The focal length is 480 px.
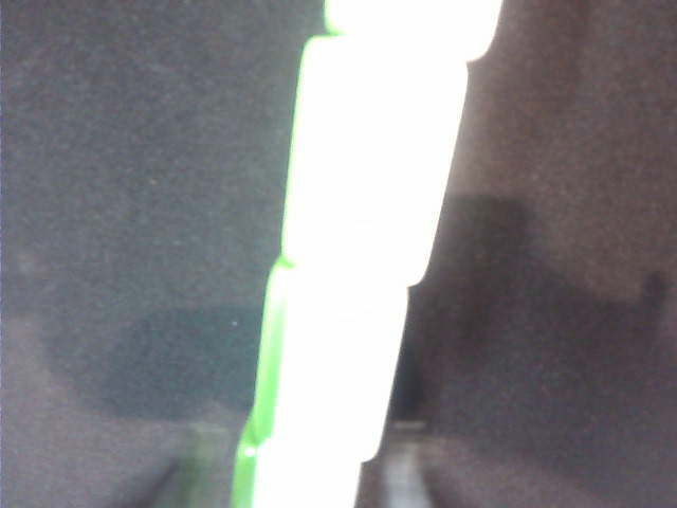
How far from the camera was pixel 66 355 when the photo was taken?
136 millimetres

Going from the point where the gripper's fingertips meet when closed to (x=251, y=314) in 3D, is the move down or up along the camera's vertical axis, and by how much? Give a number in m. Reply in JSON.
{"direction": "up", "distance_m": 0.022}

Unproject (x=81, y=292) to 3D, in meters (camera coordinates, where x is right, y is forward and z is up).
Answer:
(-0.072, 0.130, -0.010)

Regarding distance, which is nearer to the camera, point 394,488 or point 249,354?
point 394,488

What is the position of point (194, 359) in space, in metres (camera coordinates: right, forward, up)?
(-0.043, 0.134, -0.029)

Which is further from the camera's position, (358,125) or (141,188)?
(141,188)

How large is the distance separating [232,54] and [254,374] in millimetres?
82

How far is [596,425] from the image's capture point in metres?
0.13

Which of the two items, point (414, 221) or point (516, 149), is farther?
point (516, 149)

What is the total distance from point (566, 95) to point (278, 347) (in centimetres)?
8.2

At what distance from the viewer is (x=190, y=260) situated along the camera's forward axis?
12.5 cm

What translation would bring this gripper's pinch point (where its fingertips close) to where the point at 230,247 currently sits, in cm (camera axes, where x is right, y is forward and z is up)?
(-2.1, 2.8, 4.0)

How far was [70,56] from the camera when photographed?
111 millimetres

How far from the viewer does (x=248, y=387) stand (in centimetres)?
13.5

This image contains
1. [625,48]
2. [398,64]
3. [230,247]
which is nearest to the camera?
[398,64]

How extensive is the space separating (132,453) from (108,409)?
0.02 meters

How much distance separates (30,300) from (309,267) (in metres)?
0.10

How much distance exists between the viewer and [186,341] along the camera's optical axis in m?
0.13

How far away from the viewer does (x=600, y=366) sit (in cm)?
12.6

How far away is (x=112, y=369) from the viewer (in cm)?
13.7

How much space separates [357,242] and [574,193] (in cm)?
6.5

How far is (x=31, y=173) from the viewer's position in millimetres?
121

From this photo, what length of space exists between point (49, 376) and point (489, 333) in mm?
124

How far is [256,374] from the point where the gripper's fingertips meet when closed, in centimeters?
4.2

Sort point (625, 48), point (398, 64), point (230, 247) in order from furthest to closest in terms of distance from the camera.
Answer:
1. point (230, 247)
2. point (625, 48)
3. point (398, 64)

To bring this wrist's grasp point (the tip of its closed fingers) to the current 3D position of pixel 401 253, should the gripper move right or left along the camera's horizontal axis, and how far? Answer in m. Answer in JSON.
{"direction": "right", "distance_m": 0.018}

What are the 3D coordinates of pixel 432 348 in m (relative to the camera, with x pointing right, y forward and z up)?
(0.022, 0.128, -0.025)
